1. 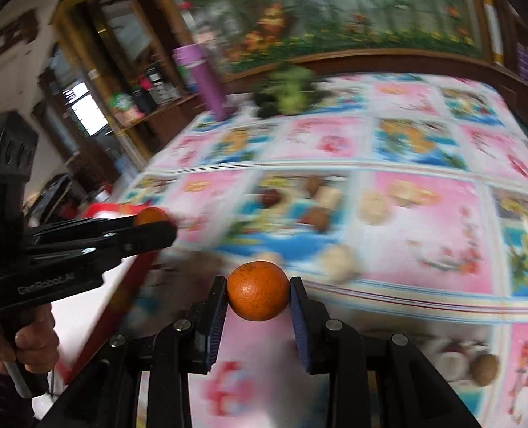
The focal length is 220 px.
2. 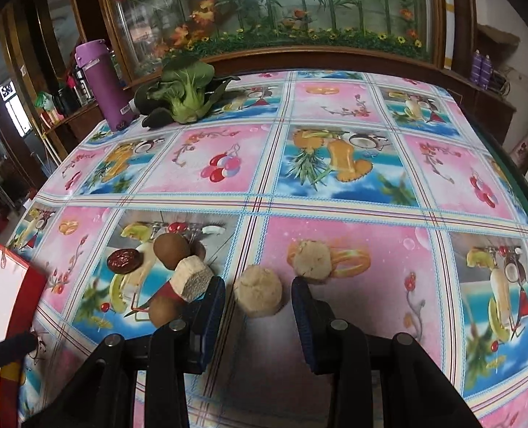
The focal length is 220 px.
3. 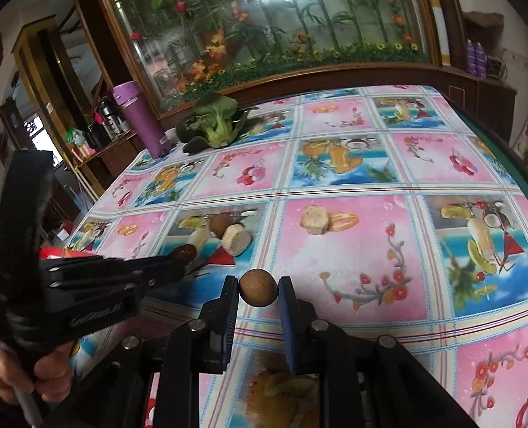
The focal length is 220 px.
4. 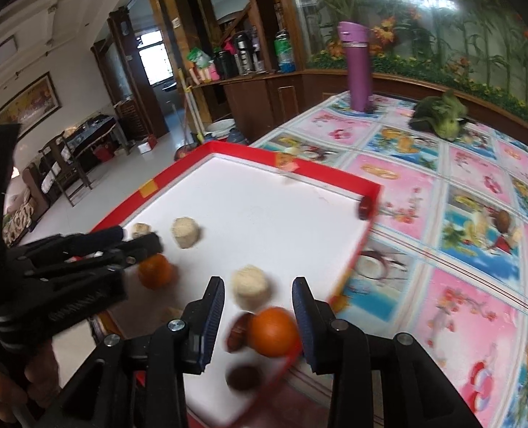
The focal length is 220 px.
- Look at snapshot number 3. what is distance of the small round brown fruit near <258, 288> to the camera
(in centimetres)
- 11.0 centimetres
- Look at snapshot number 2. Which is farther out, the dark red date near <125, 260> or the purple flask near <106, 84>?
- the purple flask
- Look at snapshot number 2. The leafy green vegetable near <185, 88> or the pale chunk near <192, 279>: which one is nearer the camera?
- the pale chunk
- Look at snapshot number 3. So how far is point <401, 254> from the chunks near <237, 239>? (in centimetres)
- 13.9 centimetres
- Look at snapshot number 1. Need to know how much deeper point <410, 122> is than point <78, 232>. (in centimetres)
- 13.5 centimetres
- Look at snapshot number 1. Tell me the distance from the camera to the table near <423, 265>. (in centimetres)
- 13.7 centimetres
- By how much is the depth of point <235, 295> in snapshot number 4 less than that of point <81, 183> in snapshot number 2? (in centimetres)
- 11.1 centimetres
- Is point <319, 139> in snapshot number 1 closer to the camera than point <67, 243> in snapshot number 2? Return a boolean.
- false
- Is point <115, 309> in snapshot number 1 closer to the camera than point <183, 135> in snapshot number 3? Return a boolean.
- true
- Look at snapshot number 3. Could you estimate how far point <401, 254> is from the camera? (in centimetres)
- 15.2 centimetres
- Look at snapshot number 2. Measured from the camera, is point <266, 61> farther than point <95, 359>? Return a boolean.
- true
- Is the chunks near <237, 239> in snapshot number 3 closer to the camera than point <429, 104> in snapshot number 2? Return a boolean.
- true
